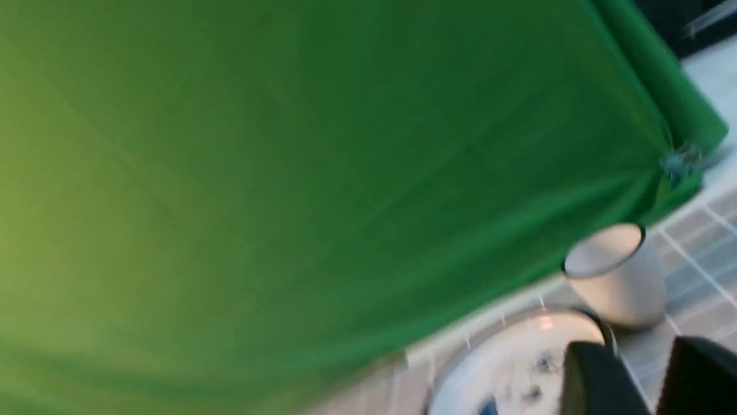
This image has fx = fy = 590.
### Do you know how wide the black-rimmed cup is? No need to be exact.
7 cm

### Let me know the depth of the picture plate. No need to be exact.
54 cm

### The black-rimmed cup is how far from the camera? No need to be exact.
48 cm

